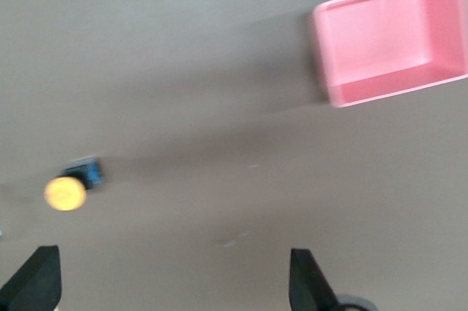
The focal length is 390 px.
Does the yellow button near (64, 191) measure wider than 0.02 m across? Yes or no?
yes

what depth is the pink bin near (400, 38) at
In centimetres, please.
roughly 45.7 cm

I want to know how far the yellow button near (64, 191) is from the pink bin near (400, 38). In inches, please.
roughly 16.5 in

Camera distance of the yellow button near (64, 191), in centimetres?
roughly 42.0 cm

